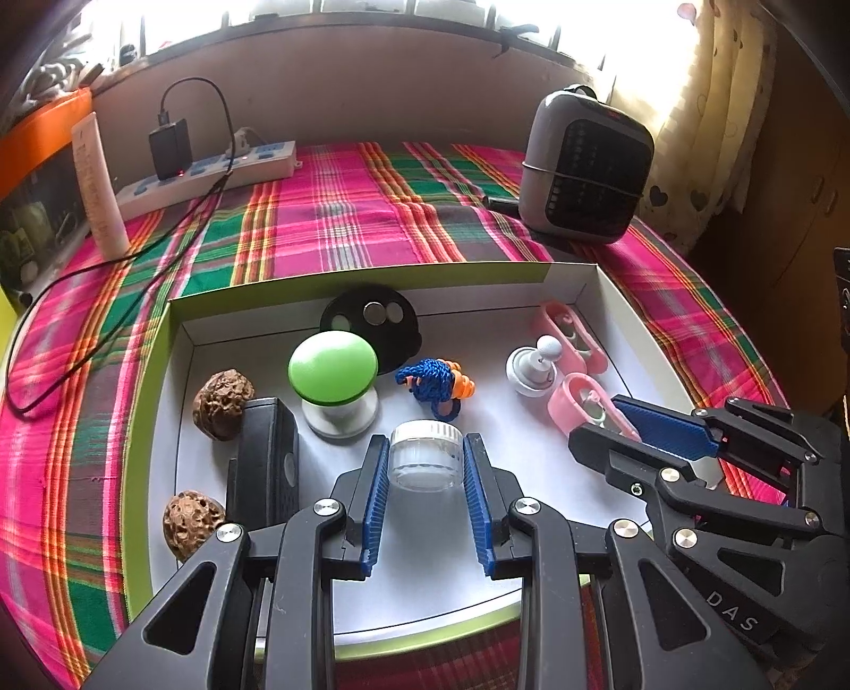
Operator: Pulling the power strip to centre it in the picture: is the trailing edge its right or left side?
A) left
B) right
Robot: A)
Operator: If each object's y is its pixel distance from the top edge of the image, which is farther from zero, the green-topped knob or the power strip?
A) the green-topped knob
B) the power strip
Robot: A)
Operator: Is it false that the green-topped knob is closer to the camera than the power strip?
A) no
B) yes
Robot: A)
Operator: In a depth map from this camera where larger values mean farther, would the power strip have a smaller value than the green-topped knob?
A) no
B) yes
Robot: A)
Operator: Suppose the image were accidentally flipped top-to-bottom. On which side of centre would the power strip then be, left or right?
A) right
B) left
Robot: B)
